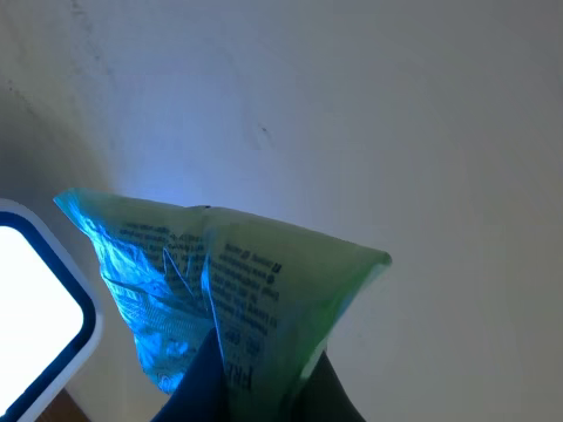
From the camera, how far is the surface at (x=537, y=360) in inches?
9.6 inches

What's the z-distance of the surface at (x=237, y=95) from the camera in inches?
7.7 inches

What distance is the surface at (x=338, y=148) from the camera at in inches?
8.0 inches

